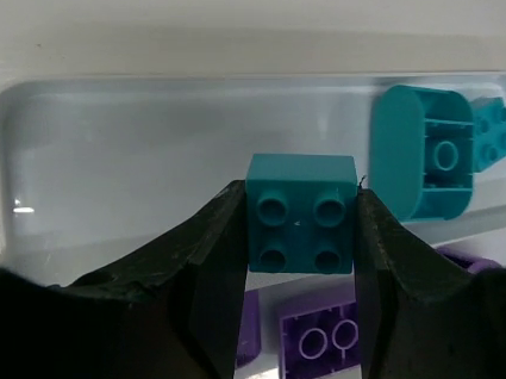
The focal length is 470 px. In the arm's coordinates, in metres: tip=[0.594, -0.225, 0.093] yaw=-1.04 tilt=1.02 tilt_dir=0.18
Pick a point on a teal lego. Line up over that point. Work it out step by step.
Teal lego: at (300, 196)
Where the gripper would land: (301, 196)
Error right in the image ≈ -0.008 m
Error up in the image ≈ 0.001 m
Image right, in the arm's axes = (cos(yaw), sin(yaw)) = (cos(-1.04), sin(-1.04)) = (0.506, -0.862)
Image up, in the arm's axes = (-sin(yaw), cos(yaw)) = (0.862, 0.506)
Move = error right · image right + error up · image up = -0.008 · (0.506, -0.862) + 0.001 · (0.862, 0.506) = (-0.003, 0.007) m
New position = tip + move = (0.594, -0.225) + (-0.003, 0.007) = (0.591, -0.218) m
Length of the move = √((-0.003)² + 0.007²) = 0.008 m
Lined up before moving (within 0.02 m)? 0.008 < 0.02, so yes
